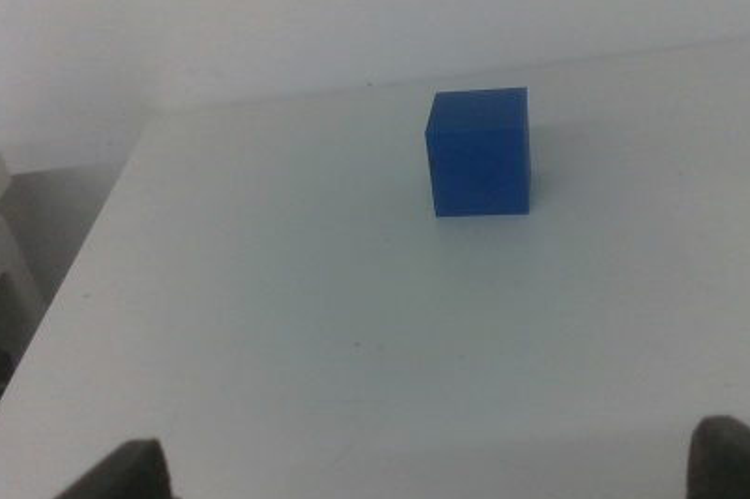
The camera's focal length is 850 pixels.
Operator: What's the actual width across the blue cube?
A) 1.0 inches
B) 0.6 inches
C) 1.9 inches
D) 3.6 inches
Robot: C
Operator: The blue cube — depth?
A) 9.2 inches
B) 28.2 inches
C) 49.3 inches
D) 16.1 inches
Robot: D
